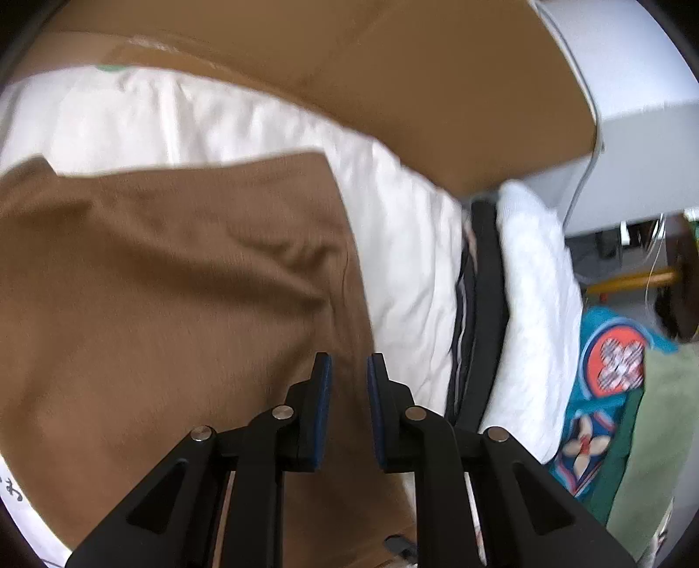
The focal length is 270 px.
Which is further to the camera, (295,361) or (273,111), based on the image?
(273,111)

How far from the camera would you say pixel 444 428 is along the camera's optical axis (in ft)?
0.23

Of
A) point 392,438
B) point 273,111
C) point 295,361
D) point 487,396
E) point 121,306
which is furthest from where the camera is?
point 487,396

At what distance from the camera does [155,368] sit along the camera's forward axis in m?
0.11

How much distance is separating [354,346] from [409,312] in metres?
0.09

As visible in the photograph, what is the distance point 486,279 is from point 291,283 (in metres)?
0.21

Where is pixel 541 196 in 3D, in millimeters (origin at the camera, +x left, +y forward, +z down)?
(-236, 248, -122)

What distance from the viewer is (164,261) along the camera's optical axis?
0.11 metres

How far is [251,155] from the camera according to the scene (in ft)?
0.54

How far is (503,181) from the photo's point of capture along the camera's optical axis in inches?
9.21

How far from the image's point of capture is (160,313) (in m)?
0.11

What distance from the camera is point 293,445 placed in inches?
2.71

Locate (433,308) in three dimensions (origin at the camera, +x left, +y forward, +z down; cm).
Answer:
(-8.2, 24.7, 1.1)

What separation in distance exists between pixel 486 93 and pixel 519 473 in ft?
0.79

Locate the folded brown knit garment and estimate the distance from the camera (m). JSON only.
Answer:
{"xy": [175, 284], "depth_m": 0.114}

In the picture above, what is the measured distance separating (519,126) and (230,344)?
27.5 centimetres

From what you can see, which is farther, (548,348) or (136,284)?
(548,348)

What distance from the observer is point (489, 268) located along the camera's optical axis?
0.838 feet
